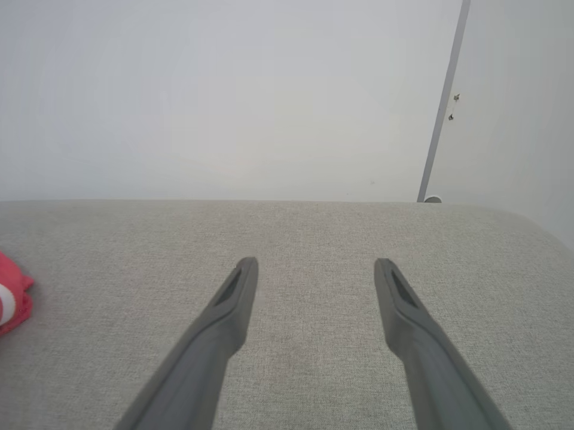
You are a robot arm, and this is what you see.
pixel (85, 48) depth (from camera)	50.6 centimetres
measured depth of pixel (304, 366)	21.8 centimetres
nearer to lens (pixel (268, 333) / pixel (74, 112))	Pixel (268, 333)
estimated depth of pixel (415, 327)	7.5 centimetres
pixel (57, 269) depth value	31.8 centimetres
